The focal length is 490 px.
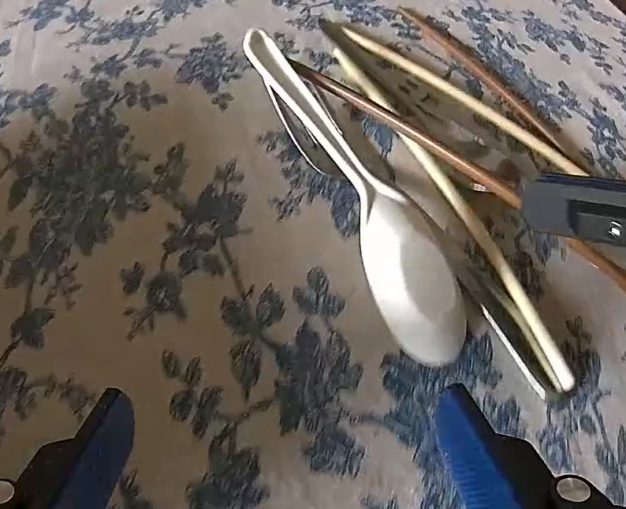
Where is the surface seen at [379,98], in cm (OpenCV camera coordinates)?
(3.2, -7.5, 22.3)

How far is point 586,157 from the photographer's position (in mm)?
228

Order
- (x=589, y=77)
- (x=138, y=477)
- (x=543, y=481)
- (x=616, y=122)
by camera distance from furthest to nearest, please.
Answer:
(x=589, y=77), (x=616, y=122), (x=138, y=477), (x=543, y=481)

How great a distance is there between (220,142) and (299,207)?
0.155 ft

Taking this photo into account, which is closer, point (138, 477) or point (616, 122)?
point (138, 477)

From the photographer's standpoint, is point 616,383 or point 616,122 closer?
point 616,383

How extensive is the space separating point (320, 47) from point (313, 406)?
0.184 m

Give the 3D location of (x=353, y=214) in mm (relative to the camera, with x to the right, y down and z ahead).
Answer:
(16, -16, 189)

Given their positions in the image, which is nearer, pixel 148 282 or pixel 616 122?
pixel 148 282

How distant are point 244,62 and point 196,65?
24 millimetres

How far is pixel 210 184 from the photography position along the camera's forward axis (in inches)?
7.47

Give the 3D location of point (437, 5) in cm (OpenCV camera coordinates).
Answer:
(8.4, -16.4, 28.4)

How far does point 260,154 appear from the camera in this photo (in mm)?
200

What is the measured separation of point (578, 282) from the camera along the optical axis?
186 millimetres

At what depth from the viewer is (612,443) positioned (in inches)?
5.95

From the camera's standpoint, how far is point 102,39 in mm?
234

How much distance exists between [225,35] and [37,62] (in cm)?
10.7

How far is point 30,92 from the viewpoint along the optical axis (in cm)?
20.8

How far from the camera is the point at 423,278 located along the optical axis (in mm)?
156

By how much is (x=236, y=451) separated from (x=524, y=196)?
13.1cm

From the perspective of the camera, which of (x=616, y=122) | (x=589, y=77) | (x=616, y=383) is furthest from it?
(x=589, y=77)

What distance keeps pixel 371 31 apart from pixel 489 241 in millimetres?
147

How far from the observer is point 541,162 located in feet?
0.720
